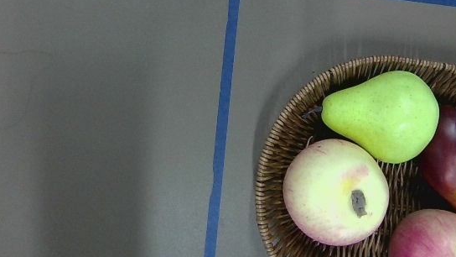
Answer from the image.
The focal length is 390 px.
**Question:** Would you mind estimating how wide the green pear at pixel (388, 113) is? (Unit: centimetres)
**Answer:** 7.7 centimetres

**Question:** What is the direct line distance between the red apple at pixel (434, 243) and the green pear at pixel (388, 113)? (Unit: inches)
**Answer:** 4.1 inches

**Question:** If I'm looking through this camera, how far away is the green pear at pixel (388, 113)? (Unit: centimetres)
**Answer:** 30.3 centimetres

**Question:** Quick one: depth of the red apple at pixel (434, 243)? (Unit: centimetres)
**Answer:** 29.5 centimetres

